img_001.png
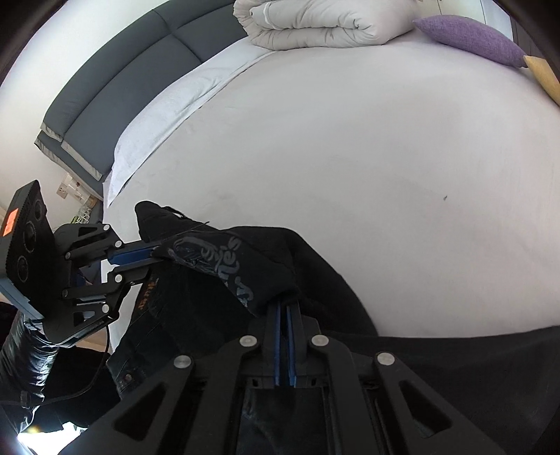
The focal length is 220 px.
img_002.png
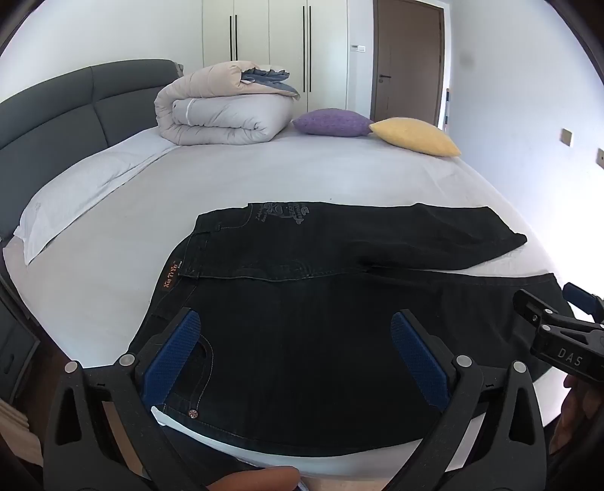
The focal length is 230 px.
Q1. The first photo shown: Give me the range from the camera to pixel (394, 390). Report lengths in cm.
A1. Roughly 4.9 centimetres

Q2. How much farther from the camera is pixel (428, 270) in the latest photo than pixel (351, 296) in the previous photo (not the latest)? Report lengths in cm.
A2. 17.2 centimetres

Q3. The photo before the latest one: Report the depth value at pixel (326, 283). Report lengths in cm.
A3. Roughly 17.5 centimetres

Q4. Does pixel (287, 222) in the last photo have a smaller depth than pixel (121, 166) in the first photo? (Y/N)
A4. Y

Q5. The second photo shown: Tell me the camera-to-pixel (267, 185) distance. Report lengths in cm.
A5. Roughly 60.2 centimetres

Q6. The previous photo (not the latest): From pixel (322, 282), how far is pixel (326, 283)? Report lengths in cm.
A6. Roughly 0.4 centimetres

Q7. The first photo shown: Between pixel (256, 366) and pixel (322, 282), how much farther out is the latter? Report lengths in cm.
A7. Roughly 10.7 centimetres

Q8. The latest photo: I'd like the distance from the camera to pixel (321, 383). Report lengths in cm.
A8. Roughly 21.4 centimetres

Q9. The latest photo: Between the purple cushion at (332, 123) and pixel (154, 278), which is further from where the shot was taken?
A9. The purple cushion at (332, 123)

